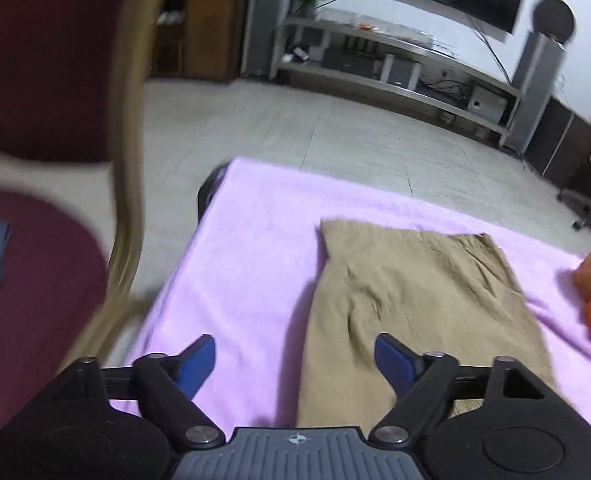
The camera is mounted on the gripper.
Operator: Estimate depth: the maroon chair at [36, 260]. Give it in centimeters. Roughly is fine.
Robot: 23 centimeters
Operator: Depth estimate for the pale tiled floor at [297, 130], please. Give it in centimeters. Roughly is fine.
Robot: 158 centimeters
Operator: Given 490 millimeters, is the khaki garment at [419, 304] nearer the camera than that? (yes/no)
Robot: yes
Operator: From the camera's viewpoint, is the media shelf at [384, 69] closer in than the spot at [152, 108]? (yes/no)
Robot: no
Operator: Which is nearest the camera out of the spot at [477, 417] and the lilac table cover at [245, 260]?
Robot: the spot at [477, 417]
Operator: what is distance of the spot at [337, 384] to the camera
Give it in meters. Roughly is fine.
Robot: 0.24 meters
